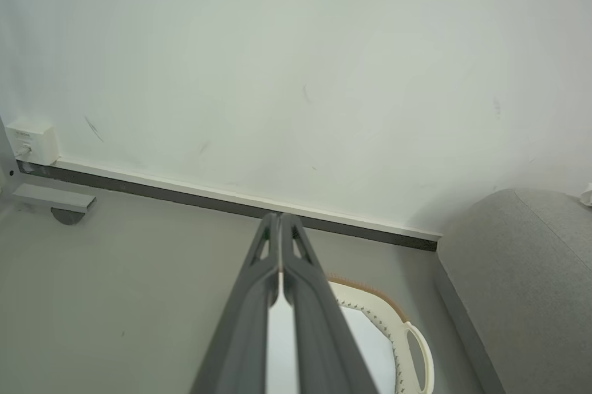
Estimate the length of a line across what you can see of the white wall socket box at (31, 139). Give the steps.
Actual size ≈ 9.6 cm
Edges: (29, 162), (34, 123)
Apparent size = √((34 - 29)² + (162 - 123)²) = 39 px
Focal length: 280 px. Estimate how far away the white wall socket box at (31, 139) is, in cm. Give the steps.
Distance = focal length × actual size / apparent size = 280 × 9.6 / 39 = 68.9 cm
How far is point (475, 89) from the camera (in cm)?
57.9
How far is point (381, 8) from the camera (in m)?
0.503
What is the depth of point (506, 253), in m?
0.511
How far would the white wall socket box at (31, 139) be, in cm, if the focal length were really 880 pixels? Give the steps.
Distance = focal length × actual size / apparent size = 880 × 9.6 / 39 = 216.6 cm
